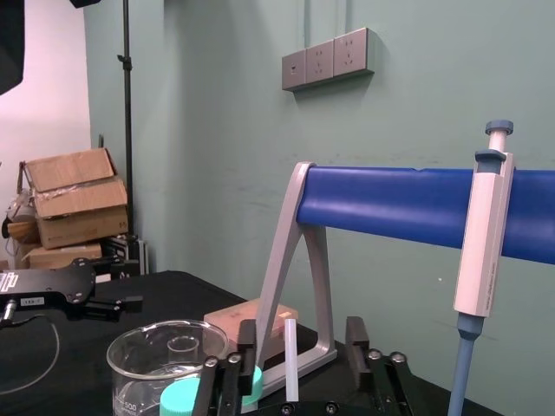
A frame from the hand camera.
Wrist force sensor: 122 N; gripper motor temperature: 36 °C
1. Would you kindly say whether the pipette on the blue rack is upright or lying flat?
The pipette is hanging roughly upright, with a slight tilt.
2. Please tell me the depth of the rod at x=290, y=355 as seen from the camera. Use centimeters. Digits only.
19
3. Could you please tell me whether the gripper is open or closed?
It is open.
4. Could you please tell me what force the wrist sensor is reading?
The wrist force sensor is reading 122 N.
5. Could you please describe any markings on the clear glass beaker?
The beaker has white printed markings on its side.
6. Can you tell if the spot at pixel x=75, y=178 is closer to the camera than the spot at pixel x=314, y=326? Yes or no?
no
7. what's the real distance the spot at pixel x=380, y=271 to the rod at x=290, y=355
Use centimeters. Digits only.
63
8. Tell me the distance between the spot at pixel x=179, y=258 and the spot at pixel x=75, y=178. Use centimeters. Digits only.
69
